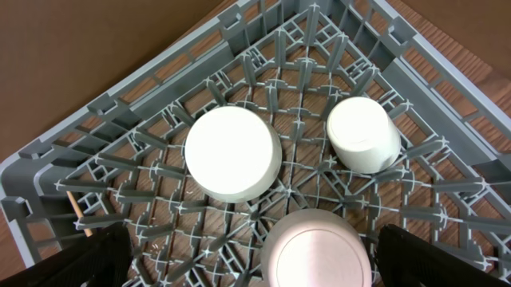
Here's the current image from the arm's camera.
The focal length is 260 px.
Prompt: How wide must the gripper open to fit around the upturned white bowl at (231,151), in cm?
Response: 11 cm

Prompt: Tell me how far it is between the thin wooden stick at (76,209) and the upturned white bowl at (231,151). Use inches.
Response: 10 in

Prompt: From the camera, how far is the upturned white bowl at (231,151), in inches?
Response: 11 in

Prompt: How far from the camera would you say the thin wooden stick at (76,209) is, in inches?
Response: 14 in

